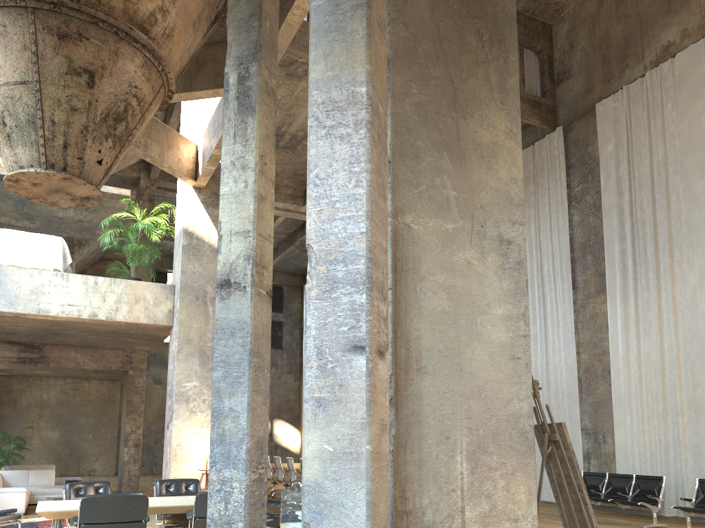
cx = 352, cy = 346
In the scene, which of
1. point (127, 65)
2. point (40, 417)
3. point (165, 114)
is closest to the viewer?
point (127, 65)

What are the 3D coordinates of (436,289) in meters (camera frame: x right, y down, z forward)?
(0.54, -0.36, 3.84)

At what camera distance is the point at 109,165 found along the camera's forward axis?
221 inches

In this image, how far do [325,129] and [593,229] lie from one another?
38.4 ft

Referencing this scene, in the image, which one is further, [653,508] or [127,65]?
[653,508]

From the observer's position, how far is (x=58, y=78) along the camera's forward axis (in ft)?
16.5

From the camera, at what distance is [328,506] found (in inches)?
104

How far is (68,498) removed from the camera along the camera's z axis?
24.2ft

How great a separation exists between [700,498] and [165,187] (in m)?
15.6

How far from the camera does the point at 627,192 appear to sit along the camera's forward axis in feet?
40.1

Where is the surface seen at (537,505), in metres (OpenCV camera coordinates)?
(1.21, 1.05, 3.95)

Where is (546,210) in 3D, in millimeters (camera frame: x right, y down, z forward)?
(4600, -3197, 14310)

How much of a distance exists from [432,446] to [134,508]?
3.58 metres

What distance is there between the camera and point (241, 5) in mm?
4869

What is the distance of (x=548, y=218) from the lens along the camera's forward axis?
14.2m

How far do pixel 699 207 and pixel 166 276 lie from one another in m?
21.3

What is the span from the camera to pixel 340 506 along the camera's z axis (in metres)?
2.62

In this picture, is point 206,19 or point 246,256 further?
point 206,19

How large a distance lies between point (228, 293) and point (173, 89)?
282 centimetres

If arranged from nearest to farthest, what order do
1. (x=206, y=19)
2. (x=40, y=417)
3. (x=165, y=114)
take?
(x=206, y=19) < (x=165, y=114) < (x=40, y=417)

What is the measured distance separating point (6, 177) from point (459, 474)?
457cm

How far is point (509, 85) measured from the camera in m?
4.37

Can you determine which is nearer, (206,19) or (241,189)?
(241,189)
